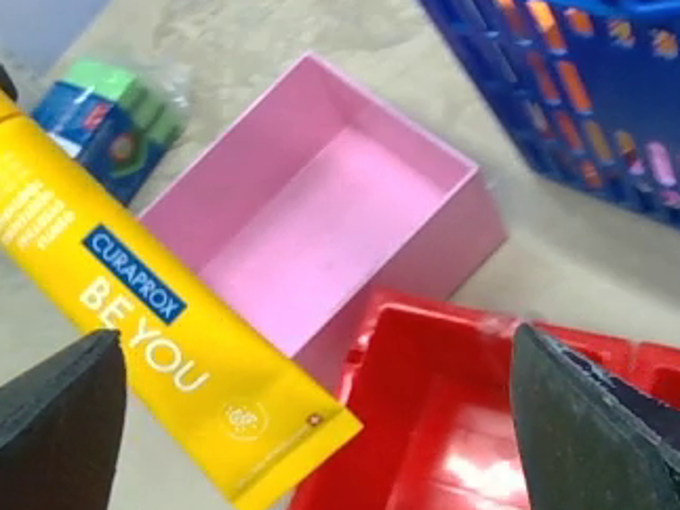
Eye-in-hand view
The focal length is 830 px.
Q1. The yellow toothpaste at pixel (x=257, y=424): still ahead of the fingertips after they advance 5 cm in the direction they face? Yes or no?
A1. No.

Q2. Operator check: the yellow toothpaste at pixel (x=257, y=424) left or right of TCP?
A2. Left.

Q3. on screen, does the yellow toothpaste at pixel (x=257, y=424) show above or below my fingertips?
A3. Below.

